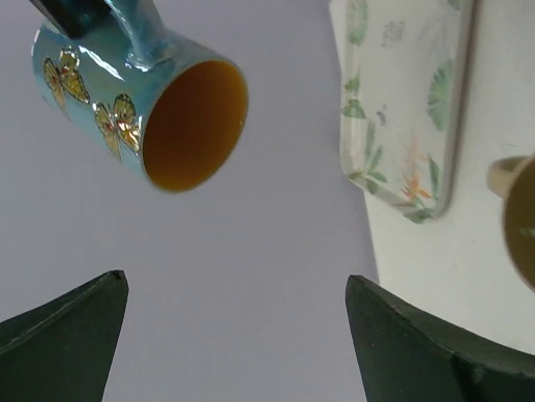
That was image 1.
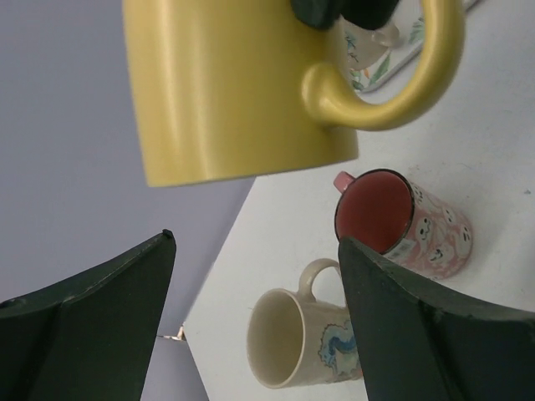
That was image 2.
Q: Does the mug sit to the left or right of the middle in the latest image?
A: Right
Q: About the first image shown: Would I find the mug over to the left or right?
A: Left
